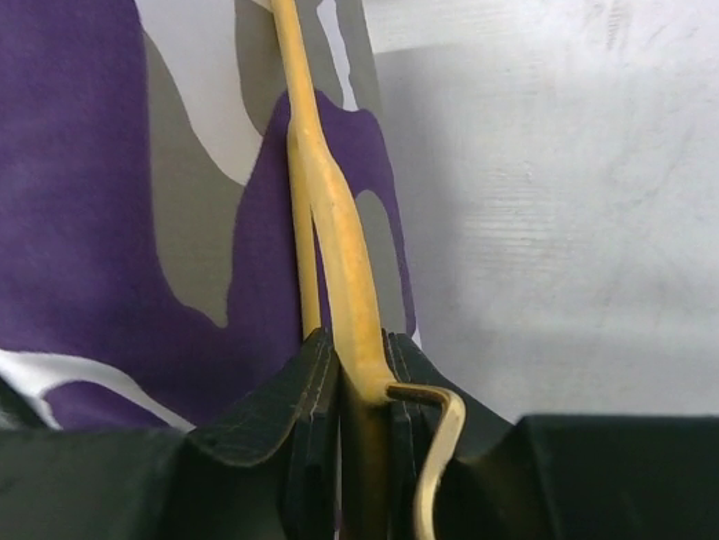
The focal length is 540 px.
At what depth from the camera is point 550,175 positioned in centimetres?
27.8

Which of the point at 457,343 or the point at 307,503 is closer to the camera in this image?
the point at 307,503

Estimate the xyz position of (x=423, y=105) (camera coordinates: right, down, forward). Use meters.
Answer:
(0.036, -0.091, 0.300)

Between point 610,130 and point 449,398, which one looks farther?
point 610,130

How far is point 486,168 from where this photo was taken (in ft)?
0.946

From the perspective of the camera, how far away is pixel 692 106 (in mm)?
256

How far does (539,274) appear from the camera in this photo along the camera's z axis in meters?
0.280

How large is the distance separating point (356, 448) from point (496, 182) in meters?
0.213

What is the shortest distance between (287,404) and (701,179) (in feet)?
0.817

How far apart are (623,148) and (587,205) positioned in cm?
3.3

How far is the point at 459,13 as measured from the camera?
0.292m

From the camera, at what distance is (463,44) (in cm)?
29.2

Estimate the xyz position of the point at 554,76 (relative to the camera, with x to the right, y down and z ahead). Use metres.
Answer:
(0.101, -0.100, 0.277)

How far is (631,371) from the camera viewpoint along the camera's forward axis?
10.46 inches

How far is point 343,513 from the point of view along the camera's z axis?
4.30 inches

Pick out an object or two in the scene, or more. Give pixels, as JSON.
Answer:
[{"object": "hanger", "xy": [339, 233]}]

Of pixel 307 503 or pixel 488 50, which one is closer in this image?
pixel 307 503

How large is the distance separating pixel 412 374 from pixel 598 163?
21.1cm
